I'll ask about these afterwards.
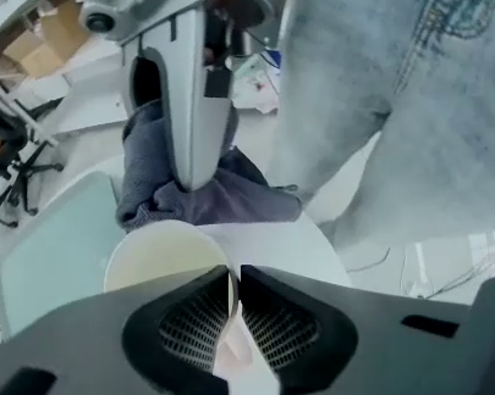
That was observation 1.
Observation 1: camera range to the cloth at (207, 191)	5.1 in.
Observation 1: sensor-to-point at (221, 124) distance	3.9 in.
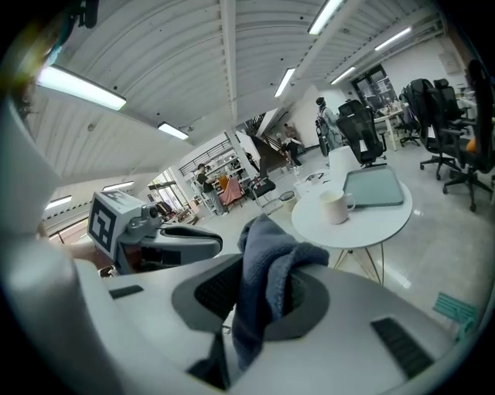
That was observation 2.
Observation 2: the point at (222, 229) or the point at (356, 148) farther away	The point at (222, 229).
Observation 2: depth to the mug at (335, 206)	11.8 in.
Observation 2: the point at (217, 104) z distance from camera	96.8 in.
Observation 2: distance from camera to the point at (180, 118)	88.7 in.
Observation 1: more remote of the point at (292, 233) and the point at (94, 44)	The point at (94, 44).
